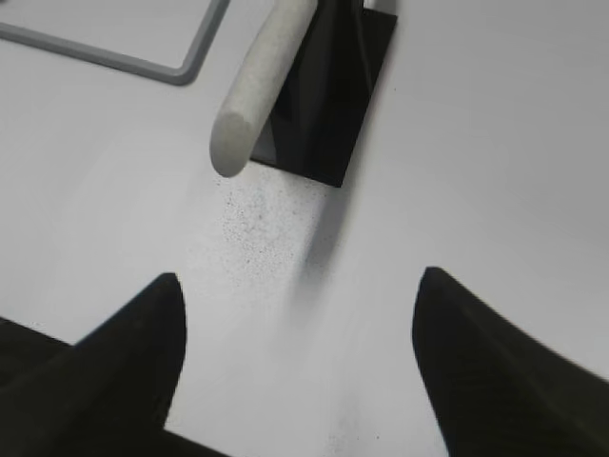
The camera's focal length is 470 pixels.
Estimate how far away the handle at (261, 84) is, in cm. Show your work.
Real span ≈ 1.9 cm
Endpoints: (237, 73), (279, 92)
Span in pixels = √((279 - 237)² + (92 - 73)²) = 46 px
Distance from the camera = focal length × real span / span in pixels = 470 × 1.9 / 46 = 19.4 cm
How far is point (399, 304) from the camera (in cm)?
30.6
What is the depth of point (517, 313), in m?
0.303
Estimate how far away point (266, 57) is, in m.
0.198
